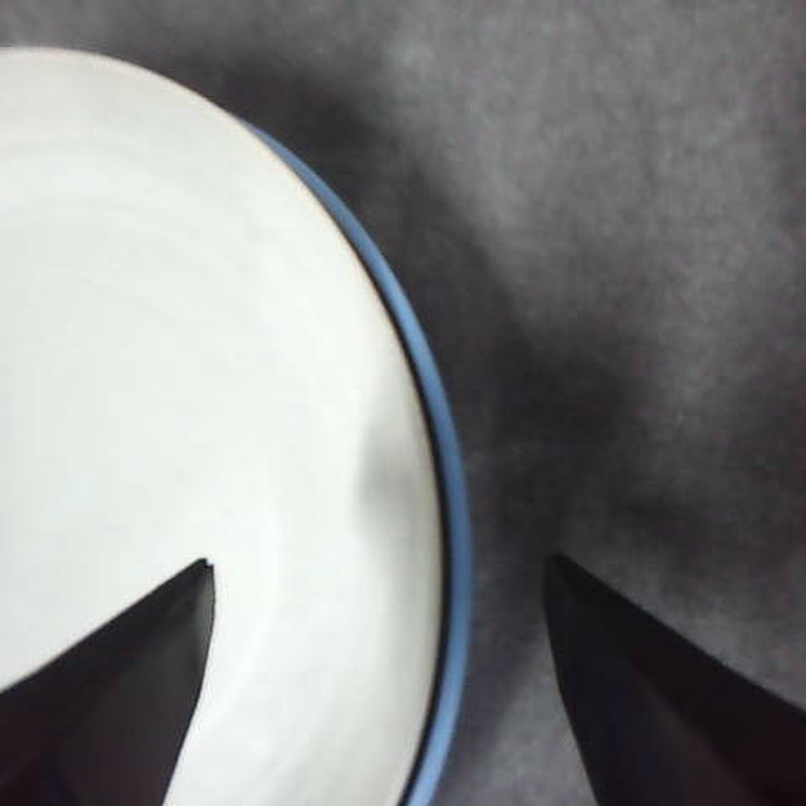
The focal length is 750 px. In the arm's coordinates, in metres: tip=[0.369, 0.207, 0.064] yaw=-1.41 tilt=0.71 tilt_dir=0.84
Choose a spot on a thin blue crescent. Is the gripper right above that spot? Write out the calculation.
Thin blue crescent: pixel (447, 504)
Where the gripper would land: (424, 577)
Gap right in the image: about 0.008 m
Gap up in the image: about 0.013 m
Image right, in the arm's axes = (cos(yaw), sin(yaw)) = (cos(-1.41), sin(-1.41)) = (0.160, -0.987)
Image up, in the arm's axes = (-sin(yaw), cos(yaw)) = (0.987, 0.160)
Move = gap right * image right + gap up * image up = 0.008 * (0.160, -0.987) + 0.013 * (0.987, 0.160) = (0.014, -0.006) m
New position = tip + move = (0.369, 0.207) + (0.014, -0.006) = (0.383, 0.201) m
Distance to move = sqrt(0.014^2 + (-0.006)^2) = 0.015 m
Lined up (within 0.02 m)? 0.015 < 0.02, so yes
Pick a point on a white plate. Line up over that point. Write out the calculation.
White plate: pixel (94, 387)
Where the gripper would land: (424, 577)
Gap right in the image: about -0.083 m
Gap up in the image: about 0.040 m
Image right, in the arm's axes = (cos(yaw), sin(yaw)) = (cos(-1.41), sin(-1.41)) = (0.160, -0.987)
Image up, in the arm's axes = (-sin(yaw), cos(yaw)) = (0.987, 0.160)
Move = gap right * image right + gap up * image up = -0.083 * (0.160, -0.987) + 0.040 * (0.987, 0.160) = (0.026, 0.088) m
New position = tip + move = (0.369, 0.207) + (0.026, 0.088) = (0.395, 0.295) m
Distance to move = sqrt(0.026^2 + 0.088^2) = 0.092 m
Lined up already (within 0.02 m)? 0.092 >= 0.02, so no
